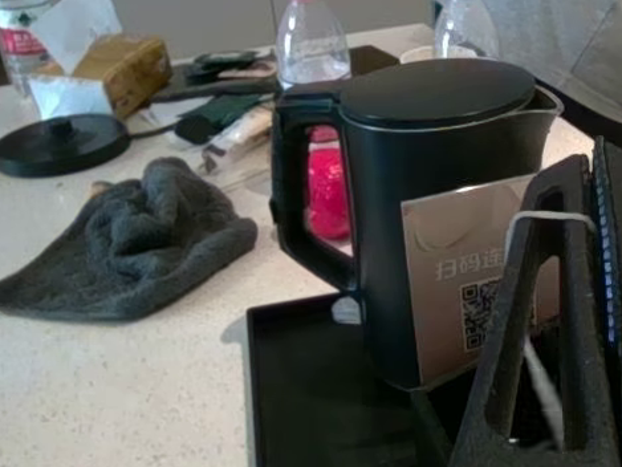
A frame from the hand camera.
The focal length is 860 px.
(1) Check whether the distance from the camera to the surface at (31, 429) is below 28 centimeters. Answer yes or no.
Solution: no
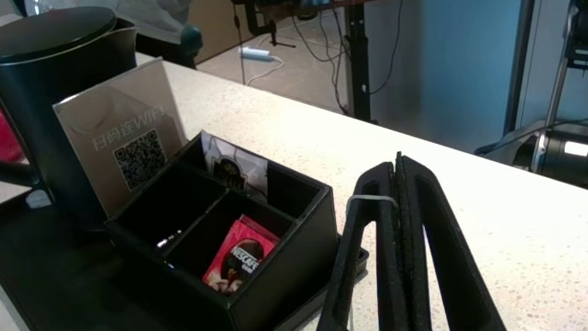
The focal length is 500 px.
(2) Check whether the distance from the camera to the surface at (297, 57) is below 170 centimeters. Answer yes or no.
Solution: no
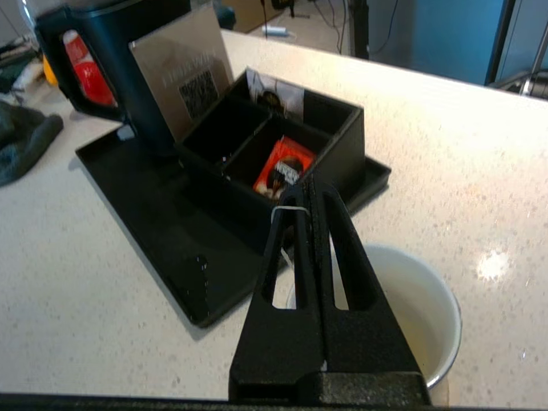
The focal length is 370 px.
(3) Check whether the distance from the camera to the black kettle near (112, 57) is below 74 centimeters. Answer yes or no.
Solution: yes
